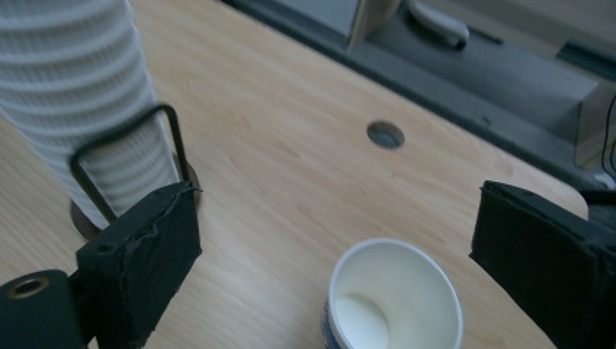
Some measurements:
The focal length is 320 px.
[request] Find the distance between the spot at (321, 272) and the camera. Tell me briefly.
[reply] Around 27.8 centimetres.
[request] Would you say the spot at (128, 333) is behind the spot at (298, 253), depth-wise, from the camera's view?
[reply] no
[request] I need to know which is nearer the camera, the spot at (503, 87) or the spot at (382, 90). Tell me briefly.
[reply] The spot at (382, 90) is closest.
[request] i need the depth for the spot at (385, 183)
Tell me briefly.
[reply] 34.8 centimetres or so.
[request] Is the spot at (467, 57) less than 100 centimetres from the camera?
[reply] no
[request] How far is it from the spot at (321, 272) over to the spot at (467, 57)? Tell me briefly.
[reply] It's about 185.2 centimetres.
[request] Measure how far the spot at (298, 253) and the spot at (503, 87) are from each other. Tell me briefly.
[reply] 174.9 centimetres
